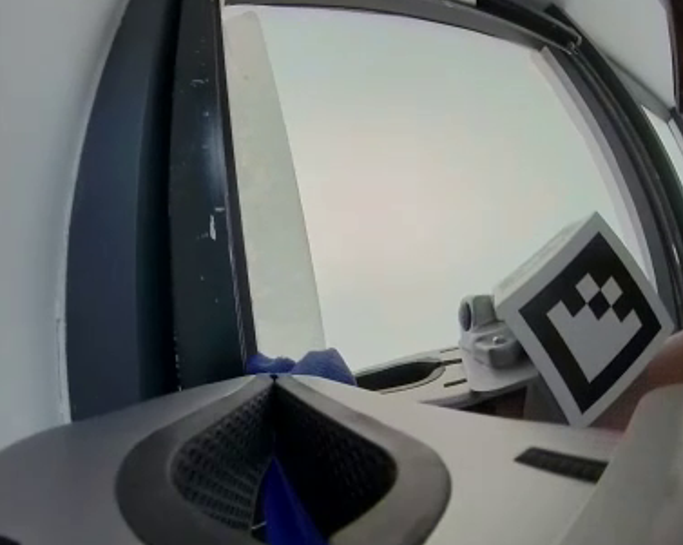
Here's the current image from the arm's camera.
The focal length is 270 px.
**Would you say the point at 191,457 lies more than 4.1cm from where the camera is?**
Yes

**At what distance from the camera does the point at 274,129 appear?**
27cm

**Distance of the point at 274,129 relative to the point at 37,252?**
26cm

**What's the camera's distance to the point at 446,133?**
35cm

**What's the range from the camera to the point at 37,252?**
7cm

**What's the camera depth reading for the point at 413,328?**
28cm

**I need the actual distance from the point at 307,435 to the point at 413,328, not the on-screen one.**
21cm

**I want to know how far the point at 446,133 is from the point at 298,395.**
38cm

